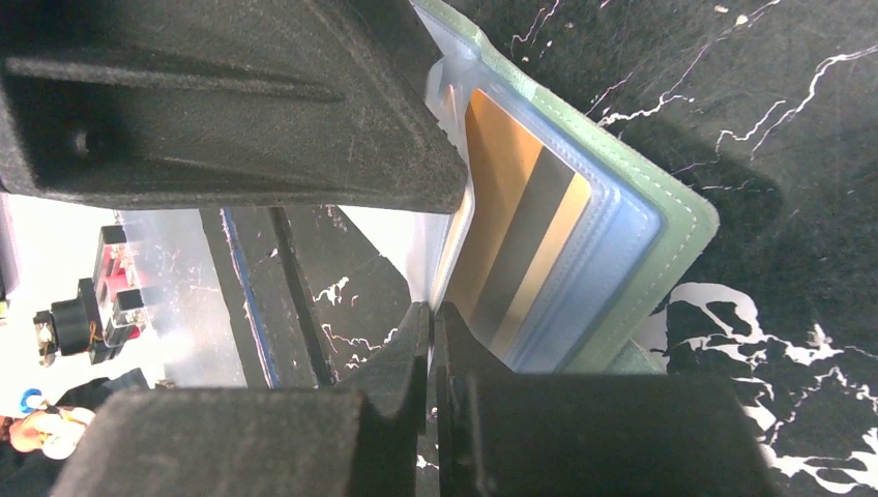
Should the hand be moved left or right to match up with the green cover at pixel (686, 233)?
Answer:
right
